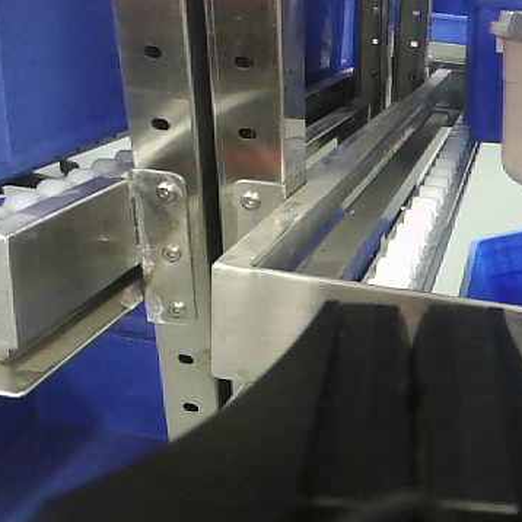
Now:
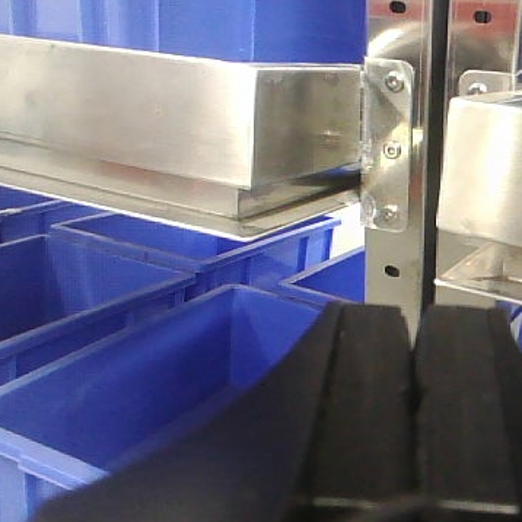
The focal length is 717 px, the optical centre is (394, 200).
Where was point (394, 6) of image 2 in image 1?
[156, 123]
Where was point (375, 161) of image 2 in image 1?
[155, 263]
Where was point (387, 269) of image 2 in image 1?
[180, 357]
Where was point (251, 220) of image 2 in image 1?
[24, 361]
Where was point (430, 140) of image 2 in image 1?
[210, 245]
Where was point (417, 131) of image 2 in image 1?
[196, 238]
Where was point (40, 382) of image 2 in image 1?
out of view
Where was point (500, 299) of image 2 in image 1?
hidden
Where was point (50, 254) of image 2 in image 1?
out of view
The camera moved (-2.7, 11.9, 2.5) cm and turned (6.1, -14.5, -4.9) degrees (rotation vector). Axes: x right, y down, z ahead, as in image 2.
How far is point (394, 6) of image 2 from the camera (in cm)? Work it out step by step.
Match in image 1: (156, 123)
Lens distortion: small
Corrected for the turn = (156, 123) rotated by (-6.1, 14.5, 4.9) degrees = (350, 190)
Disparity in y = 190 - 6 = 184 px
Pixels from centre = 190 - 200 = -10 px
Depth = (focal length * move down - pixels from centre * move ahead) / disparity = (717 * 11.9 - (-10) * 2.5) / 184 = (8532.3 - (-25)) / 184 = 8557.3 / 184 = 46.5 cm
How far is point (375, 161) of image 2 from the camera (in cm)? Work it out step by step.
Match in image 1: (155, 263)
Lens distortion: small
Corrected for the turn = (155, 263) rotated by (-6.1, 14.5, 4.9) degrees = (335, 324)
Disparity in y = 324 - 161 = 163 px
Pixels from centre = 324 - 200 = 124 px
Depth = (focal length * move down - pixels from centre * move ahead) / disparity = (717 * 11.9 - 124 * 2.5) / 163 = (8532.3 - 310) / 163 = 8222.3 / 163 = 50.4 cm
